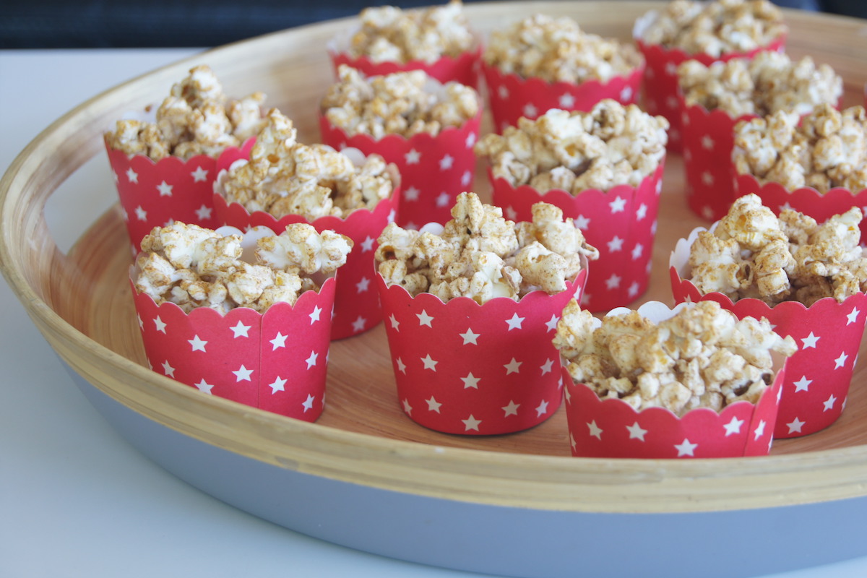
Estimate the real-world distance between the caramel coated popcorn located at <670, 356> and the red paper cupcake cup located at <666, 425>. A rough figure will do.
~0.02 m

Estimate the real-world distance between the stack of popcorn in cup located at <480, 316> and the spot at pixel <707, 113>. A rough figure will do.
~0.20 m

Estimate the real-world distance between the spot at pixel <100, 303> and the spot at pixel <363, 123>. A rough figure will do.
~0.13 m

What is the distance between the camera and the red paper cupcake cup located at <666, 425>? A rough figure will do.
~0.39 m

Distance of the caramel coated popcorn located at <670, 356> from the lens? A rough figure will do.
~0.41 m

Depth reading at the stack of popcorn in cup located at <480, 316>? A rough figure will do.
~0.44 m

